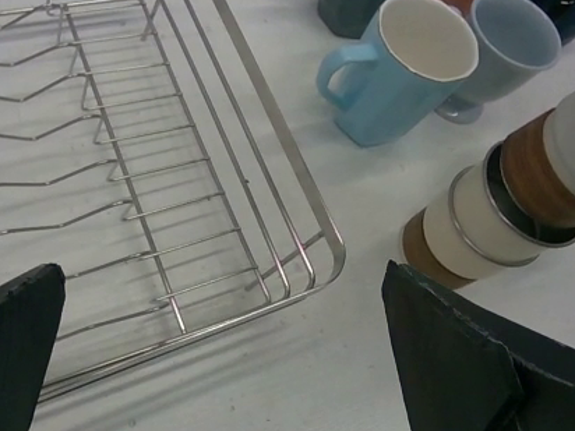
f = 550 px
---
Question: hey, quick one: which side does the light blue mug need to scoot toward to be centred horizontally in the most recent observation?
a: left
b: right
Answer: a

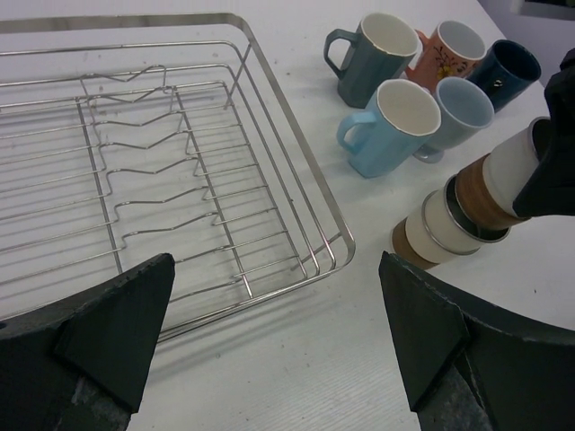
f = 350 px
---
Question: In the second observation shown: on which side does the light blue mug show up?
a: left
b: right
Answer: b

